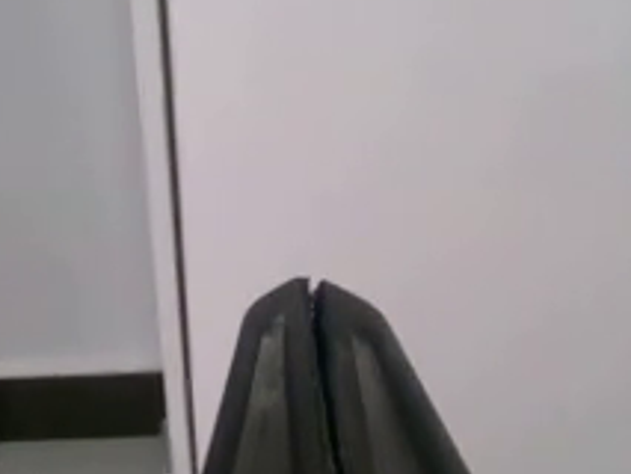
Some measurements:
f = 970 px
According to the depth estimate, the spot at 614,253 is 43cm from the camera.
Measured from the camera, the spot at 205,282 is 42cm away.
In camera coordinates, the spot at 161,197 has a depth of 39cm.
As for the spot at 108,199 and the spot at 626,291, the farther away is the spot at 108,199.
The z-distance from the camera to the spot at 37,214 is 70cm.
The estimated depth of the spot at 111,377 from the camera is 78cm.
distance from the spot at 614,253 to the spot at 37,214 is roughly 42cm
